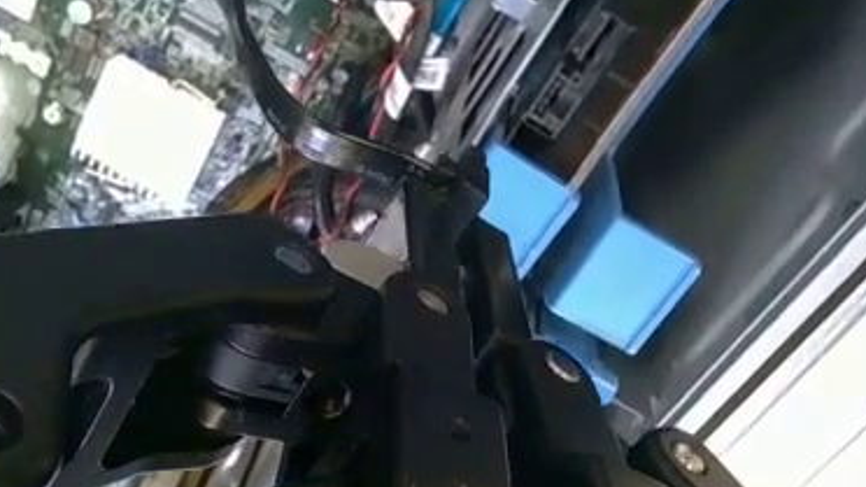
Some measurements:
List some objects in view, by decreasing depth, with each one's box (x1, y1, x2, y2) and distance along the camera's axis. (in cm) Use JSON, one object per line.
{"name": "white heat sink", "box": [72, 56, 226, 207], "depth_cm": 33.2}
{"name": "blue plastic drive bracket", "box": [540, 165, 701, 354], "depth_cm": 19.5}
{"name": "blue plastic drive bracket", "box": [482, 142, 580, 277], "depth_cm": 18.7}

